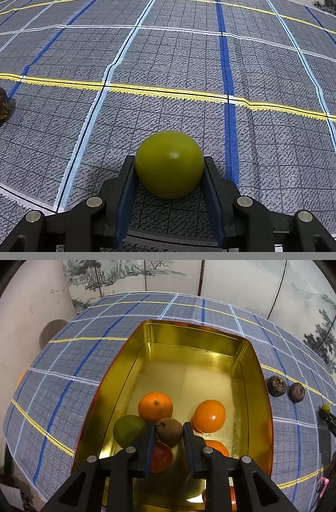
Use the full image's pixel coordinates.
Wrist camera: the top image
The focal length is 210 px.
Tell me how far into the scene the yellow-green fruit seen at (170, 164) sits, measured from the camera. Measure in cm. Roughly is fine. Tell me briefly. From the lens, the yellow-green fruit seen at (170, 164) is about 9 centimeters away.
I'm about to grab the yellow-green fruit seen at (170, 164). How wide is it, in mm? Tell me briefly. Side to side, the width of the yellow-green fruit seen at (170, 164) is about 35 millimeters.
